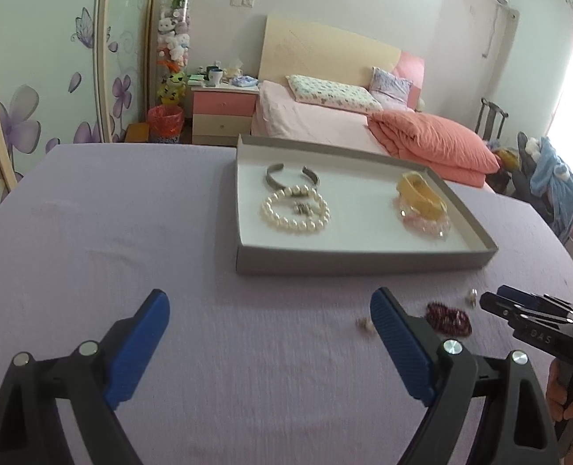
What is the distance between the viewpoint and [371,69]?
6.271 feet

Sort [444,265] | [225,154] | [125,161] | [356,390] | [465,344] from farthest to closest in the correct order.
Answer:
[225,154] > [125,161] > [444,265] > [465,344] > [356,390]

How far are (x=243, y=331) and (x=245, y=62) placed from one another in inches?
84.22

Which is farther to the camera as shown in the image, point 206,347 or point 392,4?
point 392,4

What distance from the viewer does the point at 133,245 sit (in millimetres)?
218

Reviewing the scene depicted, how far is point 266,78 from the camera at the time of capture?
1847mm

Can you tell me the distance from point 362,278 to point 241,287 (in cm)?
11.3

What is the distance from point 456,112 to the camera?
93.20 inches

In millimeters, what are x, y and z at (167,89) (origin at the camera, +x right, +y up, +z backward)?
(-856, 1039, -1634)

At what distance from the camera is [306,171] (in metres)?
0.357

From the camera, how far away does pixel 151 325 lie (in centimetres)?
8.8

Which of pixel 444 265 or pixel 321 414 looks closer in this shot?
pixel 321 414

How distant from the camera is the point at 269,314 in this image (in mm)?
201

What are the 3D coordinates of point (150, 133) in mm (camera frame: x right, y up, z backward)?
(-912, 663, -1573)

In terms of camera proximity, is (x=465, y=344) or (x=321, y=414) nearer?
(x=321, y=414)

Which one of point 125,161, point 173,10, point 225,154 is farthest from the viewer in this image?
point 173,10

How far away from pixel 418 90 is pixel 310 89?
48.25 inches

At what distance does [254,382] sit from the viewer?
159 millimetres

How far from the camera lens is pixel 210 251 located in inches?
9.22

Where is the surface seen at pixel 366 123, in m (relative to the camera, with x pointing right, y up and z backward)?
(0.534, 0.705, -1.616)

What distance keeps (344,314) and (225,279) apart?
0.337ft

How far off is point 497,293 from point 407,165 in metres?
0.260

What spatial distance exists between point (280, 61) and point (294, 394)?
84.46 inches
